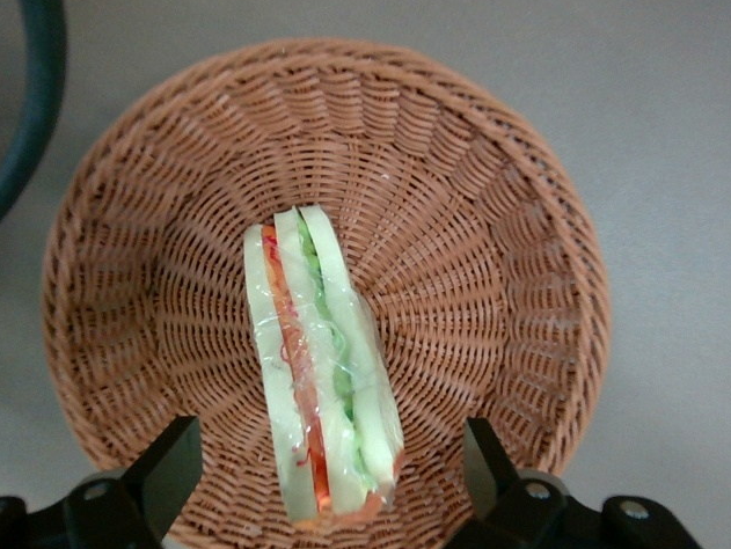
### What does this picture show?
A wrapped sandwich lies in a round woven basket on a grey surface, with two black gripper fingers at the bottom edge.

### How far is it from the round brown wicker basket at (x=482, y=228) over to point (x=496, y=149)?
approximately 5.6cm

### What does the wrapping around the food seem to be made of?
Clear plastic film

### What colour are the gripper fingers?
The gripper fingers are black.

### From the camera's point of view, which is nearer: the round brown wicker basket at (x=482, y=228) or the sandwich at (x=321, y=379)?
the sandwich

